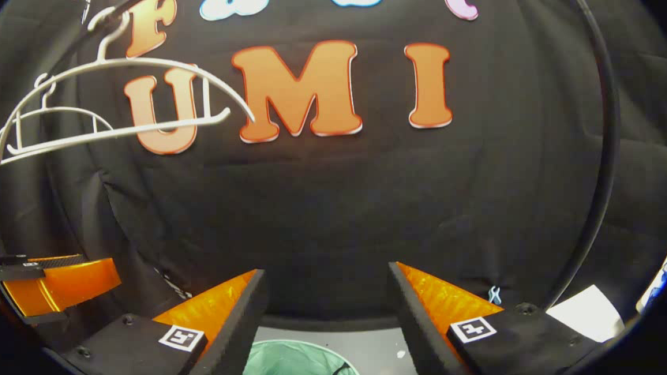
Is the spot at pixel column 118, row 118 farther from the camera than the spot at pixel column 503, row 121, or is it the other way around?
the spot at pixel column 503, row 121
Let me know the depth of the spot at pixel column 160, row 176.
733 mm
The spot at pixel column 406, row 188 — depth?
815 mm
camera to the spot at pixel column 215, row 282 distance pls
962 mm
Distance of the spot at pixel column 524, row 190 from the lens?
877 mm
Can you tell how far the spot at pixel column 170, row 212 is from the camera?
804 mm
